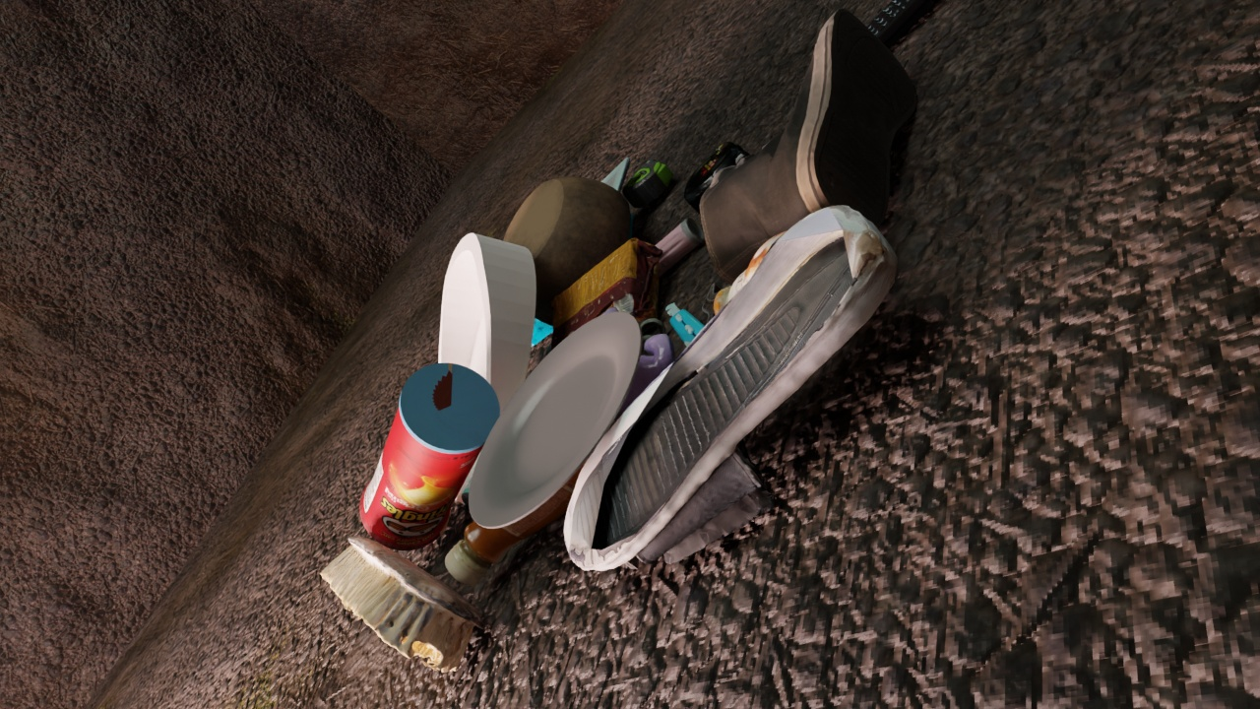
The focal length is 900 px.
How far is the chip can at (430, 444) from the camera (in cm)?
80.5
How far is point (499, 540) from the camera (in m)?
0.654
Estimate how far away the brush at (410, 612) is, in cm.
74.1
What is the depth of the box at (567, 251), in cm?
105.3
